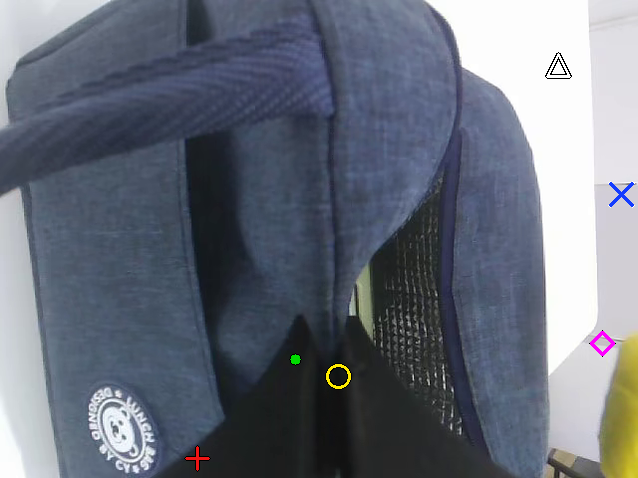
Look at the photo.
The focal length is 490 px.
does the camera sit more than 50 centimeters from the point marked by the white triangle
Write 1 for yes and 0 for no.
1
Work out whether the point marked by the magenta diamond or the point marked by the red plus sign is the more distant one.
The point marked by the magenta diamond.
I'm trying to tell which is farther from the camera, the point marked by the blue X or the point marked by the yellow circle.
The point marked by the blue X.
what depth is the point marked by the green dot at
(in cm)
About 9 centimeters.
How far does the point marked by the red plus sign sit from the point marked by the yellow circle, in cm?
About 4 centimeters.
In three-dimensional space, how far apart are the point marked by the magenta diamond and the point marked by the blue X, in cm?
About 29 centimeters.
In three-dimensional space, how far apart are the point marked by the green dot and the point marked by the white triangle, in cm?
About 71 centimeters.
